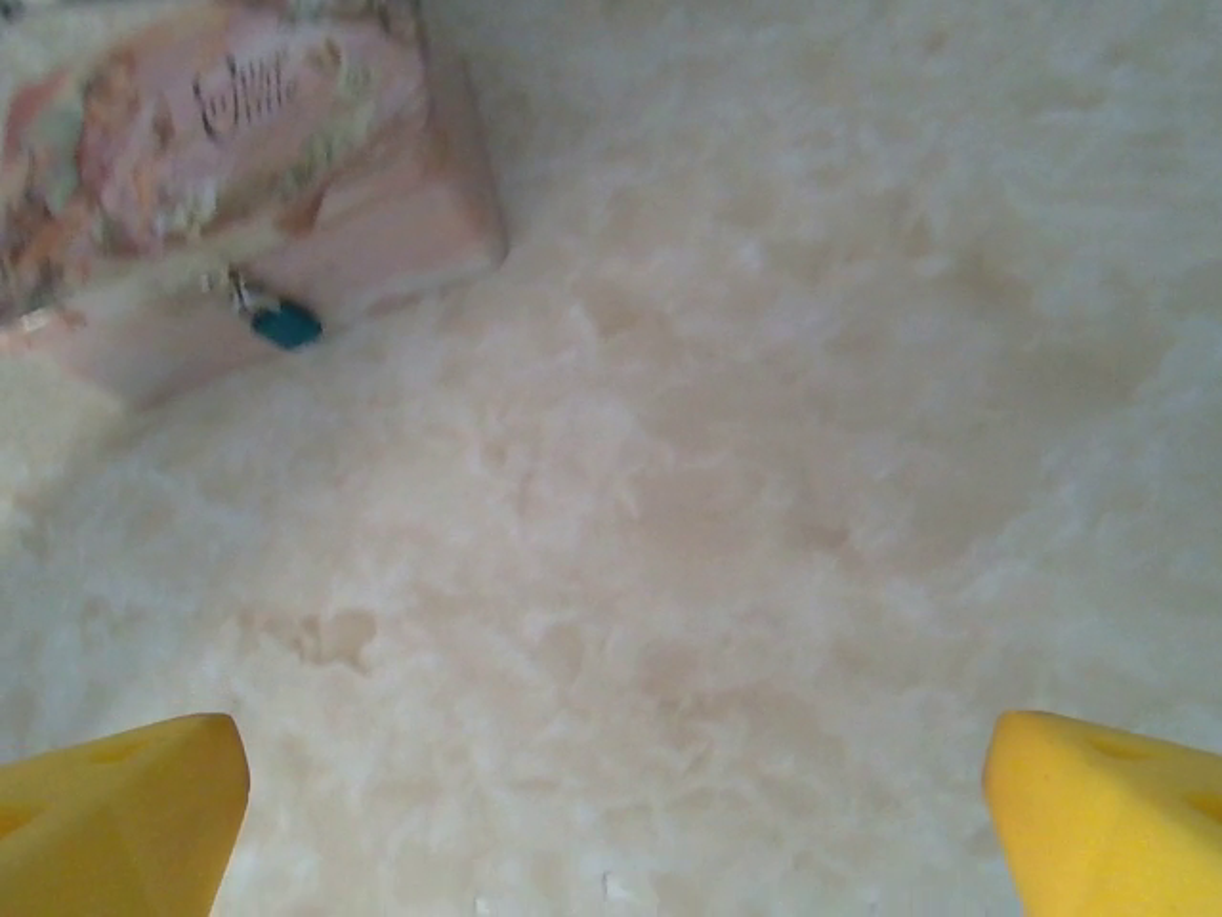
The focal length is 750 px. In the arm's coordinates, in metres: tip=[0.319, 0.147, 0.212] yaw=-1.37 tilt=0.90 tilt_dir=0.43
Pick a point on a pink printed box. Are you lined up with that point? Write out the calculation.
Pink printed box: at (231, 186)
Where the gripper would land if it went straight down: (768, 782)
Offset right in the picture ≈ -0.209 m
Offset up in the picture ≈ 0.251 m
Picture right, in the arm's axes = (cos(yaw), sin(yaw)) = (cos(-1.37), sin(-1.37)) = (0.199, -0.980)
Picture up, in the arm's axes = (-sin(yaw), cos(yaw)) = (0.980, 0.199)
Move = offset right × picture right + offset up × picture up = -0.209 × (0.199, -0.980) + 0.251 × (0.980, 0.199) = (0.204, 0.255) m
New position = tip + move = (0.319, 0.147) + (0.204, 0.255) = (0.523, 0.402) m
Distance to move = √(0.204² + 0.255²) = 0.327 m
Lined up (within 0.02 m)? 0.327 ≥ 0.02, so no
